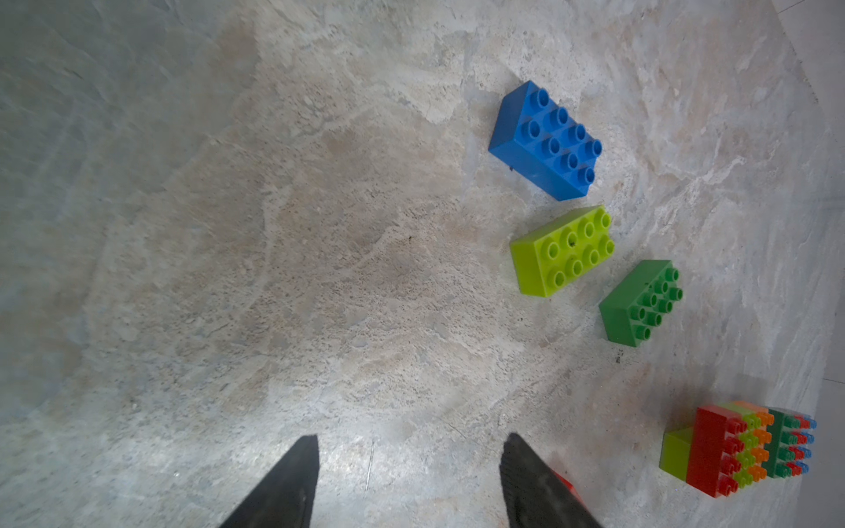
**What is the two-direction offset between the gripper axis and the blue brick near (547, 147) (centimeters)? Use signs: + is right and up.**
7.0, 7.5

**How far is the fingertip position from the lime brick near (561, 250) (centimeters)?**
12.7

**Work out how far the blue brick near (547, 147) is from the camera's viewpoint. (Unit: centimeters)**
15.1

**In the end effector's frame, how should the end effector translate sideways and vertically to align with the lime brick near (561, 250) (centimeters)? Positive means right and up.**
8.5, 2.6

